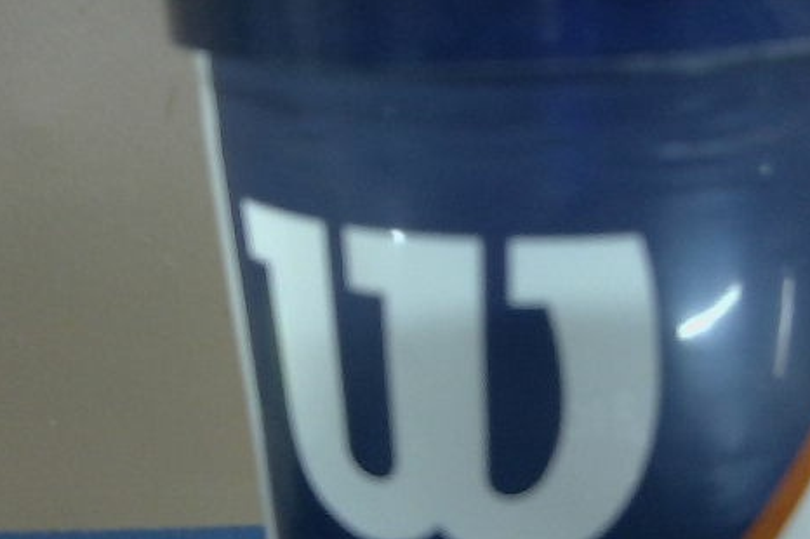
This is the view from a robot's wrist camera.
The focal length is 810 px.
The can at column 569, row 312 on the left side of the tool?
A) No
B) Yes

A)

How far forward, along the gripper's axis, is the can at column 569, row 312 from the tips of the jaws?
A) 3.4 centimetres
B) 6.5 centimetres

B)

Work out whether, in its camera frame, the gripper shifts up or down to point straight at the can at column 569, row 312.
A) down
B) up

B)

